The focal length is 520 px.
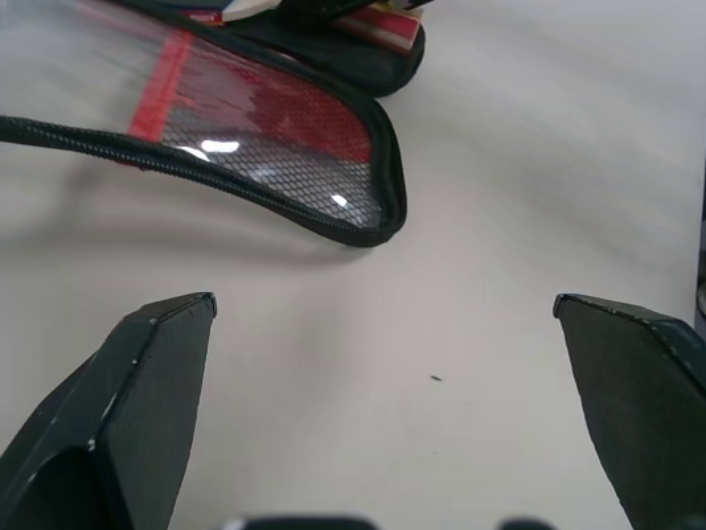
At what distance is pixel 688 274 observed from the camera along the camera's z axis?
0.27 meters

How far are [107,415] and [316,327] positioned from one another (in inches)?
5.38

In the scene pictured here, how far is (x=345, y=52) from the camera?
28.8 centimetres

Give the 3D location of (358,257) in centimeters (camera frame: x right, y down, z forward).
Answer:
(0.2, -0.3, 22.0)

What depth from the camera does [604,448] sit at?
0.09 m

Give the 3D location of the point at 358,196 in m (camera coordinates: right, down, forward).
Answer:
(0.002, -0.030, 0.225)

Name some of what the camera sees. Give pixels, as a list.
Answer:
- case [266,146]

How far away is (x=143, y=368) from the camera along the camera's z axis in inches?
2.65

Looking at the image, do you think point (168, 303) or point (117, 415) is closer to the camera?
point (117, 415)

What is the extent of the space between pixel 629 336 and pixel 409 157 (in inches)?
7.84

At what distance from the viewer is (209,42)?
25.5 centimetres

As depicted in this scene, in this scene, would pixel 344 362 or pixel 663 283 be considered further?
pixel 663 283

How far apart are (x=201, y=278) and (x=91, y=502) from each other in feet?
0.44

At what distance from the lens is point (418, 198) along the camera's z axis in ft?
0.82

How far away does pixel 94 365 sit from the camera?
0.07 m

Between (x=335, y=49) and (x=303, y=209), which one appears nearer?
(x=303, y=209)

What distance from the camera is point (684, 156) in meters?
0.34
